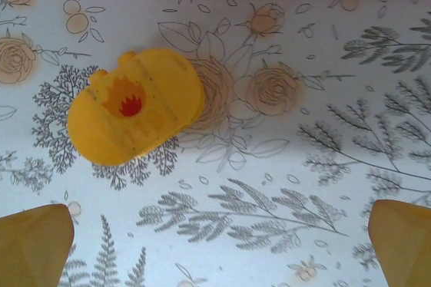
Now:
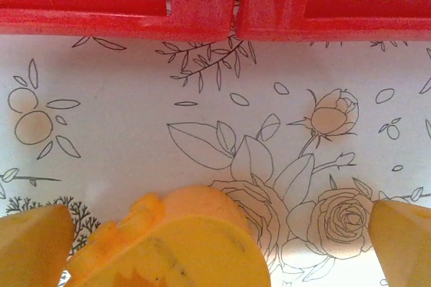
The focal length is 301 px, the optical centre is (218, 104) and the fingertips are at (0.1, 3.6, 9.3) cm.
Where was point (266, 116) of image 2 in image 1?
[221, 19]
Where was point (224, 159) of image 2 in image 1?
[193, 45]
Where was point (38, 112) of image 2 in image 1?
[80, 14]
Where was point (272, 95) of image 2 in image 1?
[225, 6]
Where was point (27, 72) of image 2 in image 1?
out of view
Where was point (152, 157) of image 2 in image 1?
[147, 43]
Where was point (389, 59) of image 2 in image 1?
out of view
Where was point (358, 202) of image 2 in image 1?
[282, 78]
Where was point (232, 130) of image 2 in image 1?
[198, 28]
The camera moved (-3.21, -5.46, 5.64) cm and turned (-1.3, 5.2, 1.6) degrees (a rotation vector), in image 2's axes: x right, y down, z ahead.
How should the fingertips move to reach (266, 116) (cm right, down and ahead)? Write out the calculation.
In image 1: (221, 19)
Lens distortion: small
With the camera's turn undone = (221, 19) rotated by (1.3, -5.2, -1.6) degrees = (191, 12)
Shift in y = 12 - 116 = -104 px
Pixels from centre = 12 - 104 = -92 px
Depth = (focal length * move down - pixels from centre * move ahead) / shift = (301 * (-5.46) - (-92) * 5.64) / (-104) = (-1643.46 - (-518.88)) / (-104) = -1124.58 / (-104) = 10.8 cm
Right of the camera = (x - centre x) * depth / focal length = (266 - 218) * 10.8 / 301 = 1.7 cm
Down from the camera = (y - centre y) * depth / focal length = (116 - 104) * 10.8 / 301 = 0.4 cm
From the fingertips = (right, down, depth) - fingertips = (1.7, 0.4, 10.8) - (0.1, 3.6, 9.3) = (1.6, -3.2, 1.5) cm
Between the fingers? no
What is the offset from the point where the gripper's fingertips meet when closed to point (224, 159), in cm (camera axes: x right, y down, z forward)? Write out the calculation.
In image 1: (193, 45)
Lens distortion: small
With the camera's turn undone = (193, 45) rotated by (1.3, -5.2, -1.6) degrees = (163, 38)
Shift in y = 38 - 159 = -121 px
Pixels from centre = 38 - 104 = -66 px
Depth = (focal length * move down - pixels from centre * move ahead) / shift = (301 * (-5.46) - (-66) * 5.64) / (-121) = (-1643.46 - (-372.24)) / (-121) = -1271.22 / (-121) = 10.5 cm
Right of the camera = (x - centre x) * depth / focal length = (224 - 218) * 10.5 / 301 = 0.2 cm
Down from the camera = (y - centre y) * depth / focal length = (159 - 104) * 10.5 / 301 = 1.9 cm
From the fingertips = (right, down, depth) - fingertips = (0.2, 1.9, 10.5) - (0.1, 3.6, 9.3) = (0.1, -1.7, 1.2) cm
Between the fingers? no
